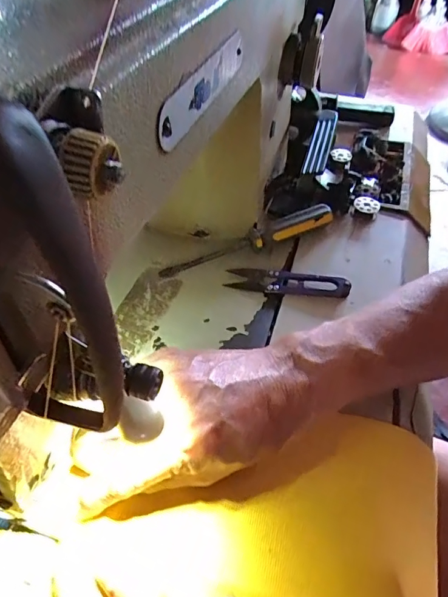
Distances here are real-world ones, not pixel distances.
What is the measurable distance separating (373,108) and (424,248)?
0.784ft

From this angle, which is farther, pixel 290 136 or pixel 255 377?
pixel 290 136

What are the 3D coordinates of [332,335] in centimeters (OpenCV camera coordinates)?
(6.6, 2.3, 26.6)

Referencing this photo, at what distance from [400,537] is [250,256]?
0.234 m

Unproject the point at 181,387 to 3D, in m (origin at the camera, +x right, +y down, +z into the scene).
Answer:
(-0.021, 0.044, 0.214)

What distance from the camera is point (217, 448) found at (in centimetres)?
20.9

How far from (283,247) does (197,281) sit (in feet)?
0.283

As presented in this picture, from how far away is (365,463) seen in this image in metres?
0.268

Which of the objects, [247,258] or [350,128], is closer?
[247,258]

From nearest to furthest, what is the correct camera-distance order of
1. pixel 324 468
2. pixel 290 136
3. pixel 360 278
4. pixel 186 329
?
pixel 324 468
pixel 186 329
pixel 360 278
pixel 290 136

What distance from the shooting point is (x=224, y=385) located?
22.6 centimetres

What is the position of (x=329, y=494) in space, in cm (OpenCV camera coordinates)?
(6.2, 11.4, 25.3)

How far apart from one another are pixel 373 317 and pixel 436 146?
2107mm

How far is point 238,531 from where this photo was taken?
23.4 cm

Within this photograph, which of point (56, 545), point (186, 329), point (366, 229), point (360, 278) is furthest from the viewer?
point (366, 229)

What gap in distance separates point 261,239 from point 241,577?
256 millimetres

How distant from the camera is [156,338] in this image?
1.070 feet

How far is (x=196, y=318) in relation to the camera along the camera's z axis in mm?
342

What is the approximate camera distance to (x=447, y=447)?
45.3 centimetres

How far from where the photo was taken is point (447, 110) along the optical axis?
215.7 centimetres

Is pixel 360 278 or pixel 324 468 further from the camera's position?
pixel 360 278

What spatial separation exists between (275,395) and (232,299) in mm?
135

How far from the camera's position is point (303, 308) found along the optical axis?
1.149ft
